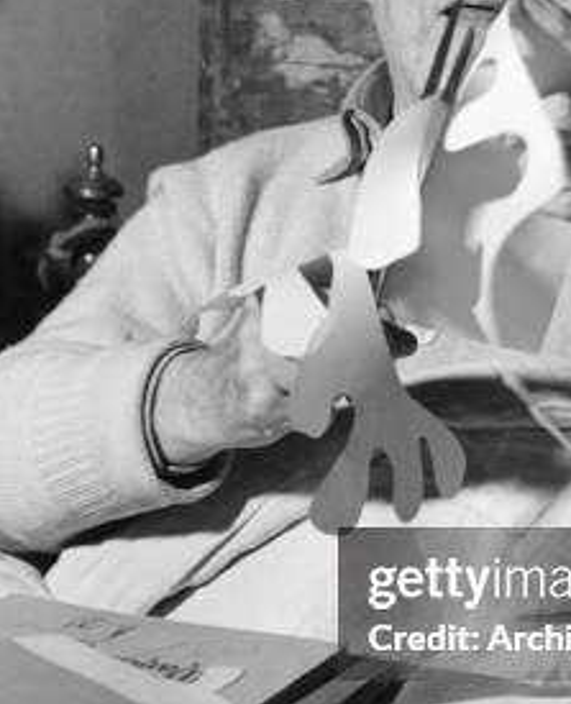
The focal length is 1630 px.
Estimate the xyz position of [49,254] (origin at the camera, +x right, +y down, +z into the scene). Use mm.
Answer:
(-238, -98, 1654)

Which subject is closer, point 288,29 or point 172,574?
point 172,574

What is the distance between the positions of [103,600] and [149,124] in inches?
26.3

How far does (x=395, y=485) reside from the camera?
102 centimetres

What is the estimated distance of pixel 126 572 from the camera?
111cm

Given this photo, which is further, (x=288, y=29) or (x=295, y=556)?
(x=288, y=29)

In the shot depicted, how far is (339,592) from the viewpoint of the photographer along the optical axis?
3.40 ft

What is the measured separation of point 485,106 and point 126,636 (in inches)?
13.0

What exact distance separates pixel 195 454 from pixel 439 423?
0.51ft

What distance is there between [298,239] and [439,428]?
28 cm

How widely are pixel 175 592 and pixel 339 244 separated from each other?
0.31 m

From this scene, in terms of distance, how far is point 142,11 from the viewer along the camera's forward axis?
5.32 feet

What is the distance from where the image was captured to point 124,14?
1.64 metres

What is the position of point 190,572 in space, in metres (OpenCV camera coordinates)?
(-0.06, 0.15, 1.10)

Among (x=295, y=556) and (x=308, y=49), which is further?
(x=308, y=49)

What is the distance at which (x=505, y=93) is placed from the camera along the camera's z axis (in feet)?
2.74

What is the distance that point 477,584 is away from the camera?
103 cm

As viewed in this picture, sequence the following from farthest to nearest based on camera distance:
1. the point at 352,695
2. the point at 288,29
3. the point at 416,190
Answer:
the point at 288,29 → the point at 416,190 → the point at 352,695

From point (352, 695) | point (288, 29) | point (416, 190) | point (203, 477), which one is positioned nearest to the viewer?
point (352, 695)

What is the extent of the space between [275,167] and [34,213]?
47 cm

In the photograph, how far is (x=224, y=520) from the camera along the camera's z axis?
3.61ft

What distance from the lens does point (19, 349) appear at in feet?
3.87

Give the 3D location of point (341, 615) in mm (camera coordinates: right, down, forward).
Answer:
(36, 168, 1035)
